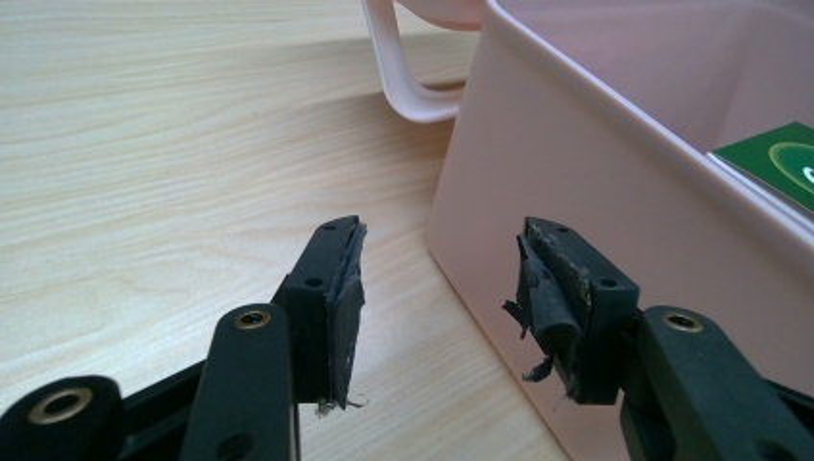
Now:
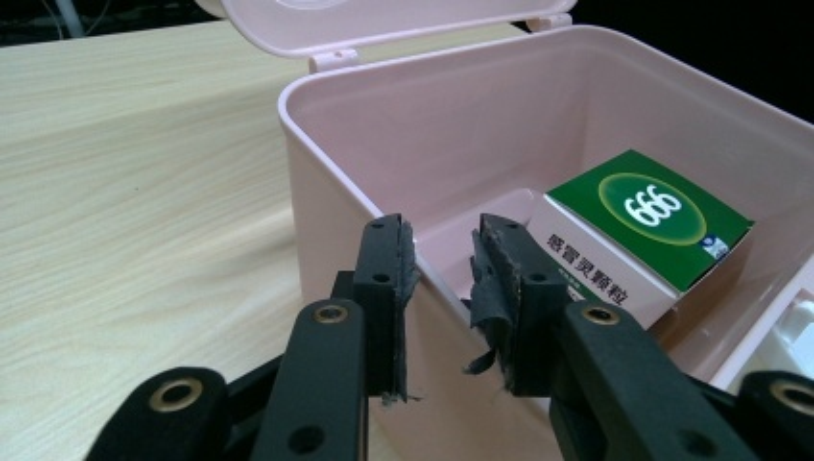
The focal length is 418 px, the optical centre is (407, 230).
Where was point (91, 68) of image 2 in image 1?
[207, 0]
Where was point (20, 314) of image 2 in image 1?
[155, 213]
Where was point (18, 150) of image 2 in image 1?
[145, 66]
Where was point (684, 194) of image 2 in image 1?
out of view
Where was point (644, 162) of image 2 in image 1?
[812, 135]
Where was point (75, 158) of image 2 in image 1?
[197, 79]
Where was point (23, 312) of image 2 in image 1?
[158, 211]
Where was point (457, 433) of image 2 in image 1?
hidden
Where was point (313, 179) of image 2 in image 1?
[521, 82]
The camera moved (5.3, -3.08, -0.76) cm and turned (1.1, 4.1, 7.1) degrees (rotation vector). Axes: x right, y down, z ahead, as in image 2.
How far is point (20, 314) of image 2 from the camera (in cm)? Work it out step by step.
Same point in image 1: (155, 213)
Lens distortion: small
Corrected for the turn = (155, 213) rotated by (-1.1, -4.1, -7.1) degrees = (113, 255)
Disparity in x = 113 - 20 = 93 px
Pixels from centre = 113 - 407 = -294 px
Depth = (focal length · move right - pixels from centre · move ahead) / disparity = (418 · 5.3 - (-294) · (-0.76)) / 93 = (2215.4 - 223.44) / 93 = 1991.96 / 93 = 21.4 cm
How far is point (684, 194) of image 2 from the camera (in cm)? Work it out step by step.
Same point in image 1: out of view, so can't triangulate
Estimated depth ≈ 22.1 cm
